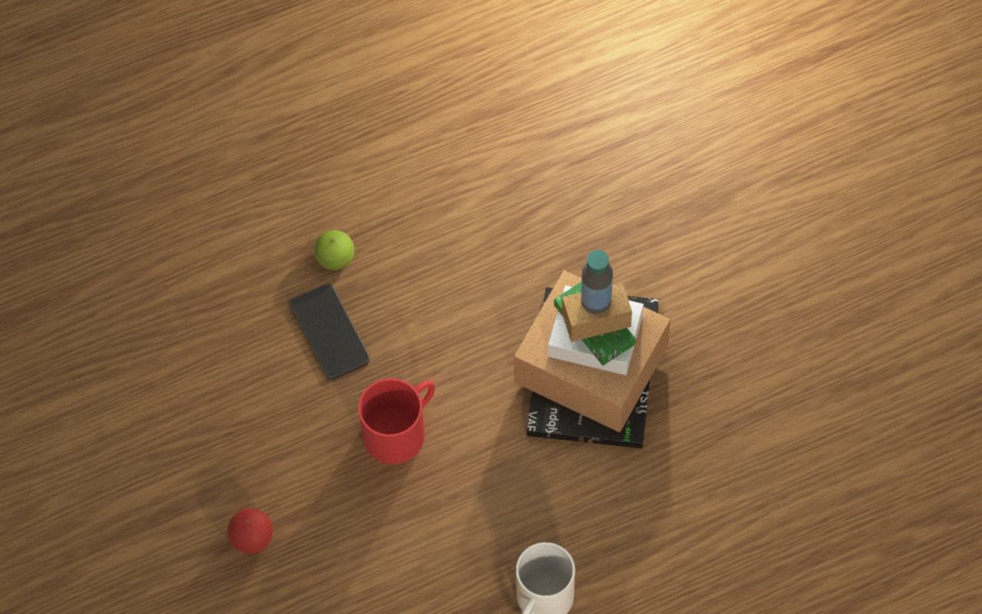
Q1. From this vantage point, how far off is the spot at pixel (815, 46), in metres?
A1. 4.07 meters

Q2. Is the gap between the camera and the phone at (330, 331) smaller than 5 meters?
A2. yes

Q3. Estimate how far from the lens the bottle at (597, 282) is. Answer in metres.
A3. 3.54 meters

